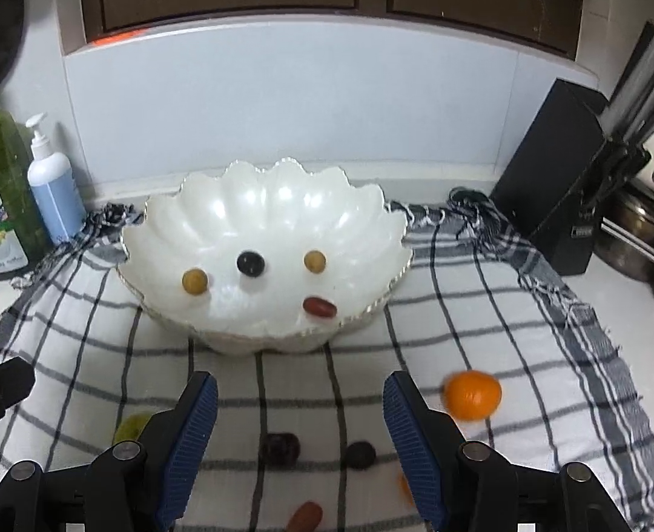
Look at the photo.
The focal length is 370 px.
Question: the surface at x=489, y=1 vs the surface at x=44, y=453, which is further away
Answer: the surface at x=489, y=1

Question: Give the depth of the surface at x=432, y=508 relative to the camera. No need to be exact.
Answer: roughly 67 mm

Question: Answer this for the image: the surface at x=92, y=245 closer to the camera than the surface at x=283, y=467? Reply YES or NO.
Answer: NO

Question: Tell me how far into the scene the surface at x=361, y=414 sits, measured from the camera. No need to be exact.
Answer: roughly 275 mm

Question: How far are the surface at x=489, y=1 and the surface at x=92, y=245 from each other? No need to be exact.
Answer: roughly 653 mm

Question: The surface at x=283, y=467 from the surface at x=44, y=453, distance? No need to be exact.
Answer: roughly 201 mm

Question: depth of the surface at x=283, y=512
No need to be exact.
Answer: roughly 210 mm

